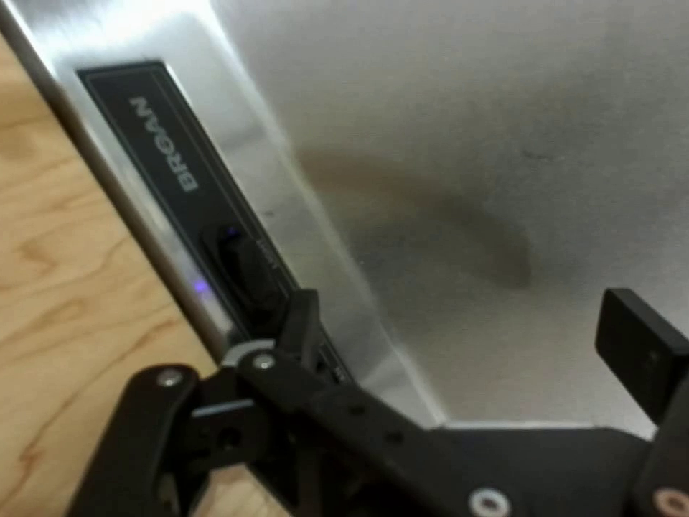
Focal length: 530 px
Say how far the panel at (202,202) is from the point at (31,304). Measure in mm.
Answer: A straight line from the panel at (202,202) to the point at (31,304) would be 54 millimeters long.
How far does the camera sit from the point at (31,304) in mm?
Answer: Relative to the camera, the point at (31,304) sits at a depth of 115 millimeters.
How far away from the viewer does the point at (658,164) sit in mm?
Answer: The depth of the point at (658,164) is 166 millimeters.
